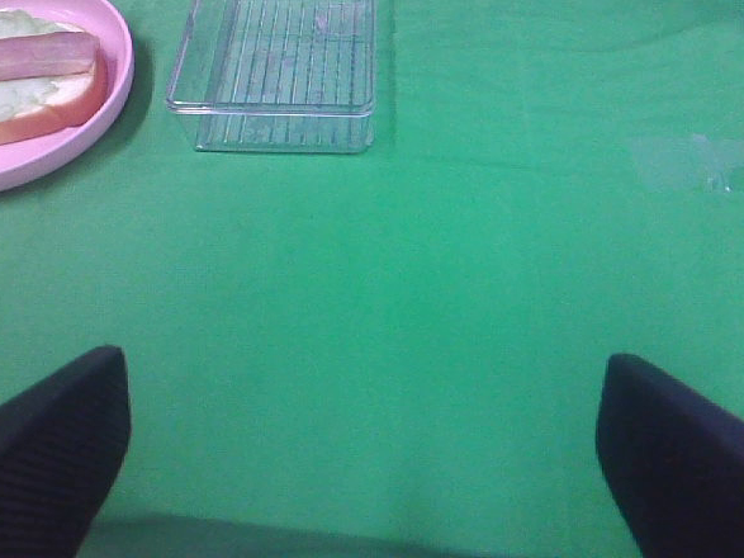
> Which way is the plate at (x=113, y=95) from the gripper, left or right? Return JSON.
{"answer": "left"}
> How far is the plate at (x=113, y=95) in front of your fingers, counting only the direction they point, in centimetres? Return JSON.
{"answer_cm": 32.8}
